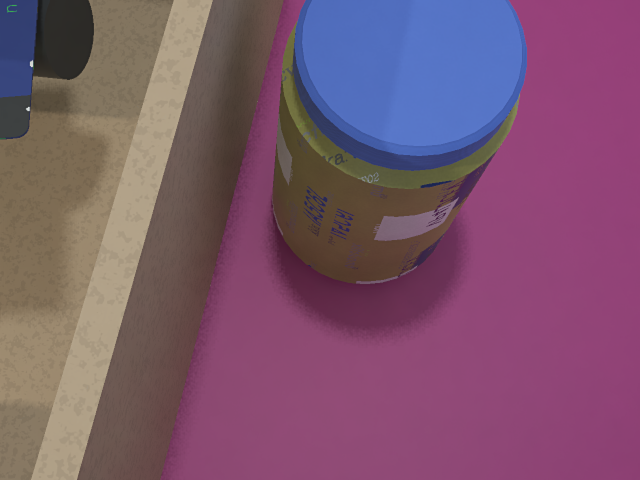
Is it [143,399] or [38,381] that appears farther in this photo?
[38,381]

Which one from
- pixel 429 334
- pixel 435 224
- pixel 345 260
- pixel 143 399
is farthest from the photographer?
pixel 429 334

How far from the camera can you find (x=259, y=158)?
1.323 feet

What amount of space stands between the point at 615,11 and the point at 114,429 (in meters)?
0.310

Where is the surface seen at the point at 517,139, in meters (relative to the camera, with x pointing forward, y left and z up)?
(0.415, -0.083, 0.042)

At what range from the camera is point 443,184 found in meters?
0.285

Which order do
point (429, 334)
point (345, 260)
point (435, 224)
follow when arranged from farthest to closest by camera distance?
point (429, 334), point (345, 260), point (435, 224)

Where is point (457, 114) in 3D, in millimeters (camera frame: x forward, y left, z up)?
(269, -38, 34)

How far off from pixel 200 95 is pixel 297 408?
0.163 metres

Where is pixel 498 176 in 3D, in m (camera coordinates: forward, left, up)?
(0.409, -0.074, 0.026)

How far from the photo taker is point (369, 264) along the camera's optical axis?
0.358m

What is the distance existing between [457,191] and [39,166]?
180mm

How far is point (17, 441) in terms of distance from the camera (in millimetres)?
360

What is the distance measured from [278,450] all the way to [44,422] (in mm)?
87

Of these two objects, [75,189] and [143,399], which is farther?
[75,189]

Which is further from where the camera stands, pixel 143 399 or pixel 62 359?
pixel 62 359

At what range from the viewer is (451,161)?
277mm

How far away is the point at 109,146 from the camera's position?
39.7 centimetres

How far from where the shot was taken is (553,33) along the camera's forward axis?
1.415 feet

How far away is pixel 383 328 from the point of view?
0.386 metres

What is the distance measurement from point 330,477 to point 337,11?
6.99 inches

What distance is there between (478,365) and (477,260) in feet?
0.140

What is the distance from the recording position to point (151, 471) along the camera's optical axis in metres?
0.327
